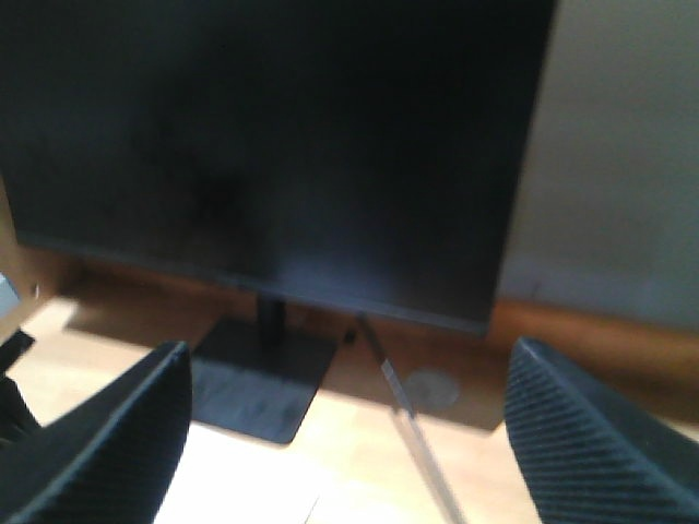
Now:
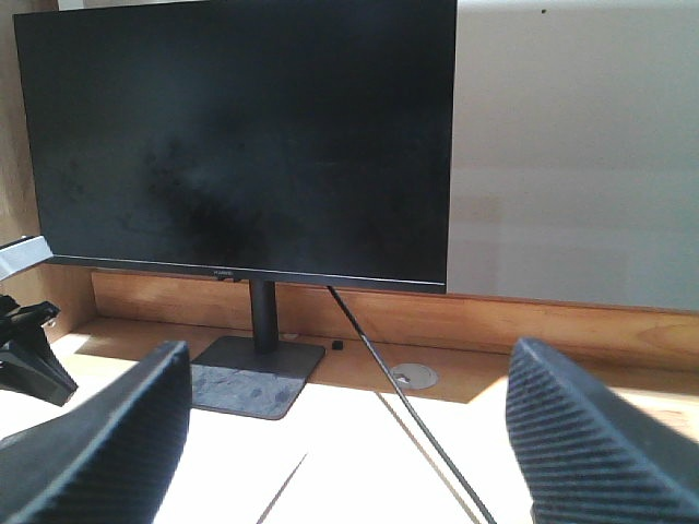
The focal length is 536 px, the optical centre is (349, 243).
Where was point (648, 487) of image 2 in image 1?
on the gripper
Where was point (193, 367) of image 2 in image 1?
[193, 363]
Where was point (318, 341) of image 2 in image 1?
[329, 327]
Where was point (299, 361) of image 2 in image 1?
[308, 362]
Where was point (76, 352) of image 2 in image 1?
[64, 325]
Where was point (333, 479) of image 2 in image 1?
out of view
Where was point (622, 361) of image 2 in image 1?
[661, 382]
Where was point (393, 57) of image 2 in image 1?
[457, 52]
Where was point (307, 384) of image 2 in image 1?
[317, 394]
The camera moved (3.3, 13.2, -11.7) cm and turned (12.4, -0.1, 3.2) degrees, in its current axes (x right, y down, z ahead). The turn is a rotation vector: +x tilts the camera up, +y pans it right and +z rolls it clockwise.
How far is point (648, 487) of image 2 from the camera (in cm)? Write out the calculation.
Same point in image 1: it moves with the camera, so can't triangulate
Depth: about 6.8 cm
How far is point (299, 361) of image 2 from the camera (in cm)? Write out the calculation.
Same point in image 1: (308, 362)
Lens distortion: small
Without the rotation = (308, 362) rotated by (-12.4, 0.1, -3.2) degrees = (316, 494)
Parallax in y = 494 - 361 = 133 px
Pixels from centre = 494 - 243 = 251 px
Depth = (focal length * move down - pixels from centre * move ahead) / parallax = (536 * 13.2 - 251 * (-11.7)) / 133 = (7075.2 - (-2936.7)) / 133 = 10011.9 / 133 = 75.3 cm
